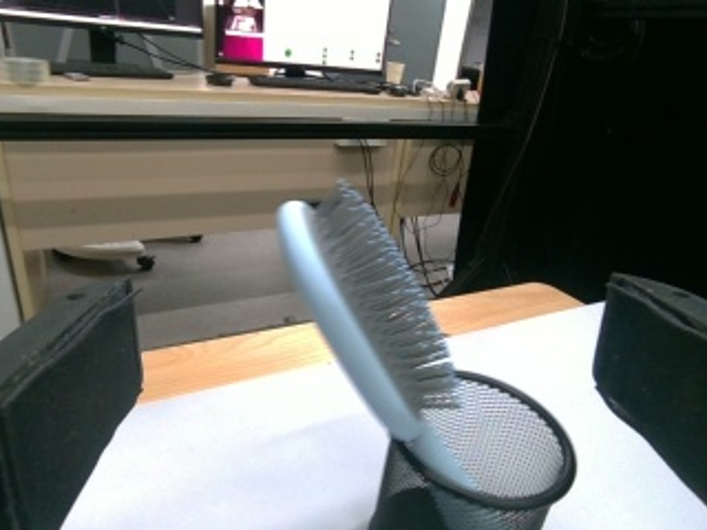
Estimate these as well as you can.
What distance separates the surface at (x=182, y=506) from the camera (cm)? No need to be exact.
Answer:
28 cm
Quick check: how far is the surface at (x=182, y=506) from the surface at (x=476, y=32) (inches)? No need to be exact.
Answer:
211 in
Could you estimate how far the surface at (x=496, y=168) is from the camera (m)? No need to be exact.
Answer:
1.47 m
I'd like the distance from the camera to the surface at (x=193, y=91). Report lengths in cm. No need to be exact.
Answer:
123 cm
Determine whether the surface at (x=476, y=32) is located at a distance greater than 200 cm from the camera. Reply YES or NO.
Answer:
YES
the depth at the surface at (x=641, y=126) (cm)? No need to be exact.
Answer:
134 cm
